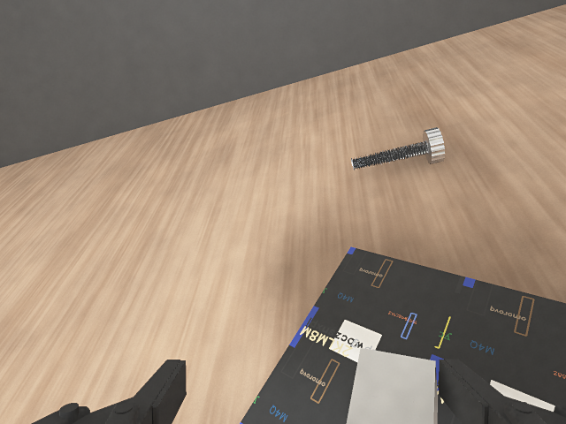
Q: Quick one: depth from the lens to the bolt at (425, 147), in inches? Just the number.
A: 11.0
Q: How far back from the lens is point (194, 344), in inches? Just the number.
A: 8.8
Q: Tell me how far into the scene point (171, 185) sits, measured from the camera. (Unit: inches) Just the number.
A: 16.0
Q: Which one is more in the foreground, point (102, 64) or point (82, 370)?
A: point (82, 370)
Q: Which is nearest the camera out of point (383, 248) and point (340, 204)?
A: point (383, 248)
